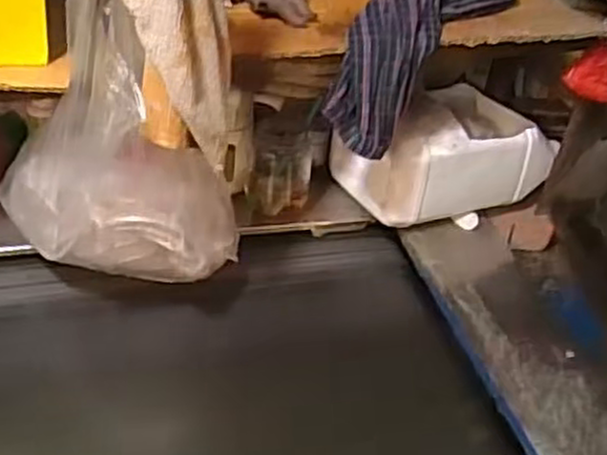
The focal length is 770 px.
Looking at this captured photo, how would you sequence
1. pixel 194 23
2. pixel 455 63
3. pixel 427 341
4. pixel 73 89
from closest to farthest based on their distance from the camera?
pixel 194 23
pixel 73 89
pixel 427 341
pixel 455 63

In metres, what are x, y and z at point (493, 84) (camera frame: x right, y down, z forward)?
(0.293, -0.220, 1.178)

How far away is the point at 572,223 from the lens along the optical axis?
1.072m

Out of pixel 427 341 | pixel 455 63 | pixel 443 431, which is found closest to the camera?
pixel 443 431

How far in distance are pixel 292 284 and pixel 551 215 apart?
0.405 meters

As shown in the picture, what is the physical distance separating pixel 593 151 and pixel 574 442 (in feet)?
1.277

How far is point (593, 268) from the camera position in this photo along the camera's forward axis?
1.064 m

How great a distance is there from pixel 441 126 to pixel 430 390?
1.105ft

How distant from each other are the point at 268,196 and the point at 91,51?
14.43 inches

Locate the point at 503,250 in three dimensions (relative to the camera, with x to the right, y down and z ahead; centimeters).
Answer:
(27.0, 3.1, 104.3)

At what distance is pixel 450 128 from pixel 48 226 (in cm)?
50.7

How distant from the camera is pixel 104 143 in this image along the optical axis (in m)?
0.678

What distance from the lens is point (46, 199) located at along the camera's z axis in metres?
0.794

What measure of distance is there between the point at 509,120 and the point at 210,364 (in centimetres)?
55.0

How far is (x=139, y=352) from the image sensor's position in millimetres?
873

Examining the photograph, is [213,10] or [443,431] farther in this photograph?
[443,431]

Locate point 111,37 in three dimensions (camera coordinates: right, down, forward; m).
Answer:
(-0.171, -0.169, 0.675)

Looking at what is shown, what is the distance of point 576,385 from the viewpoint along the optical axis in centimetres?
83.2

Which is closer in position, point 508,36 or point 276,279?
point 508,36

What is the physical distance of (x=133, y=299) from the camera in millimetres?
912

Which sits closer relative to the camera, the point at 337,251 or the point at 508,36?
the point at 508,36

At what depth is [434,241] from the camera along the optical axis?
1017 millimetres

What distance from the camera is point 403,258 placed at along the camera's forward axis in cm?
99.8
